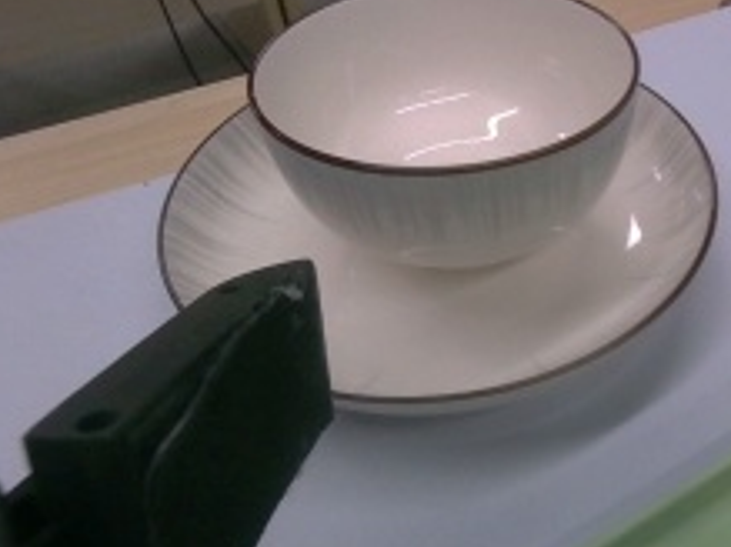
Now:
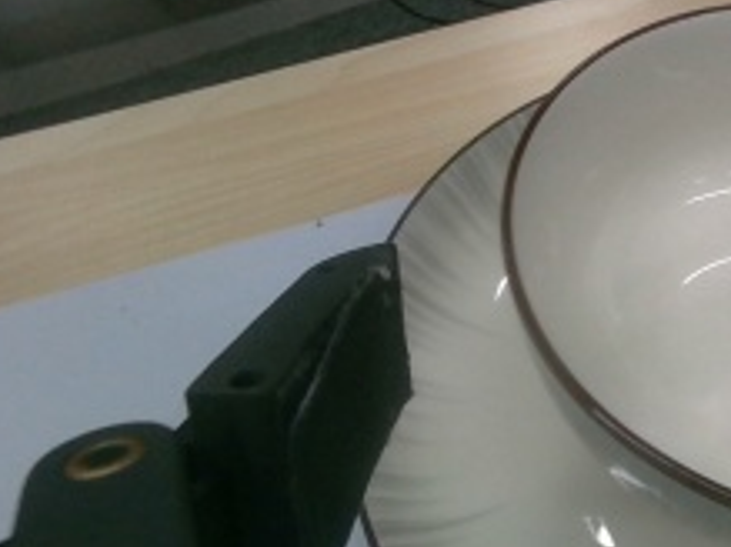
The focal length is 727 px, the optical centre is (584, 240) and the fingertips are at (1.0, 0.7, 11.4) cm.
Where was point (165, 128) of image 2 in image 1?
[10, 156]
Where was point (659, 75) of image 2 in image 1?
[357, 30]
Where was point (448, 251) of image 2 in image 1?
[237, 166]
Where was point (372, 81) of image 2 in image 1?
[200, 109]
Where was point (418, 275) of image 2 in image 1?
[217, 181]
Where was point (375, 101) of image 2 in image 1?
[196, 122]
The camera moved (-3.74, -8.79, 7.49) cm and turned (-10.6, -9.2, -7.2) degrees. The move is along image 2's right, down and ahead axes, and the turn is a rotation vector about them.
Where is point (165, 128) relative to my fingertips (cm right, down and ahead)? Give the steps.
In image 1: (10, 156)
Lens distortion: small
Corrected for the turn = (10, 156) rotated by (10.6, 9.2, 7.2) degrees = (181, -30)
Parallax in y = -30 - 128 = -158 px
Pixels from centre = -30 - 240 = -270 px
Depth = (focal length · move down - pixels from centre · move ahead) / parallax = (727 · (-8.79) - (-270) · 7.49) / (-158) = (-6390.33 - (-2022.3)) / (-158) = -4368.03 / (-158) = 27.6 cm
Right of the camera = (x - centre x) · depth / focal length = (165 - 584) · 27.6 / 727 = -15.9 cm
Down from the camera = (y - centre y) · depth / focal length = (128 - 240) · 27.6 / 727 = -4.3 cm
Offset = (right, down, depth) - fingertips = (-15.9, -4.3, 27.6) - (1.0, 0.7, 11.4) = (-16.9, -5.0, 16.2) cm
Between the fingers? no
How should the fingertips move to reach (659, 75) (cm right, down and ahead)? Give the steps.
In image 1: (357, 30)
Lens distortion: small
Corrected for the turn = (357, 30) rotated by (10.6, 9.2, 7.2) degrees = (505, -137)
Parallax in y = -137 - 75 = -212 px
Pixels from centre = -137 - 240 = -377 px
Depth = (focal length · move down - pixels from centre · move ahead) / parallax = (727 · (-8.79) - (-377) · 7.49) / (-212) = (-6390.33 - (-2823.73)) / (-212) = -3566.6 / (-212) = 16.8 cm
Right of the camera = (x - centre x) · depth / focal length = (659 - 584) · 16.8 / 727 = 1.7 cm
Down from the camera = (y - centre y) · depth / focal length = (75 - 240) · 16.8 / 727 = -3.8 cm
Offset = (right, down, depth) - fingertips = (1.7, -3.8, 16.8) - (1.0, 0.7, 11.4) = (0.7, -4.5, 5.4) cm
Between the fingers? no
